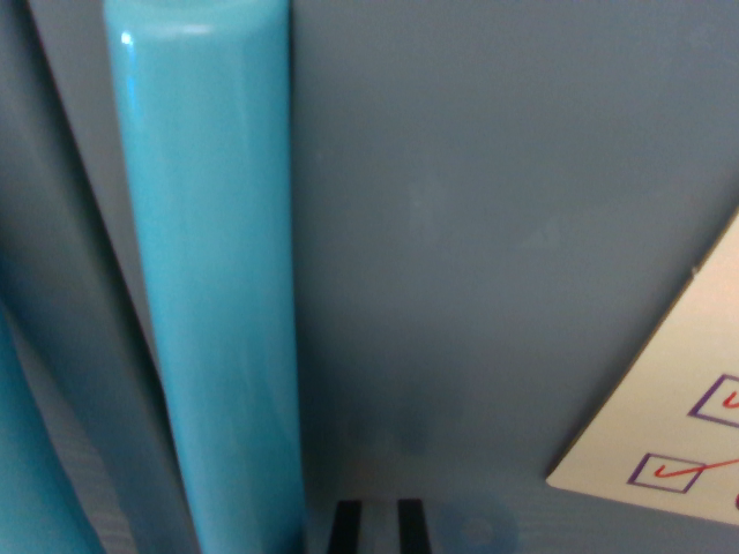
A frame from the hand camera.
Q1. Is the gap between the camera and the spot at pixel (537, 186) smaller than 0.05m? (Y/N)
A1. N

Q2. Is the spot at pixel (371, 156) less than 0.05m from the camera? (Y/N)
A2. N

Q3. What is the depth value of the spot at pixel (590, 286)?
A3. approximately 0.120m

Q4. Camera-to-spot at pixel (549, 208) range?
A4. approximately 0.110m

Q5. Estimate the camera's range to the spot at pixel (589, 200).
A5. approximately 0.109m

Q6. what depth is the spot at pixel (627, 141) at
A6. approximately 0.102m

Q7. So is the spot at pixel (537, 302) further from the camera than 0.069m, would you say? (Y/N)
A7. Y

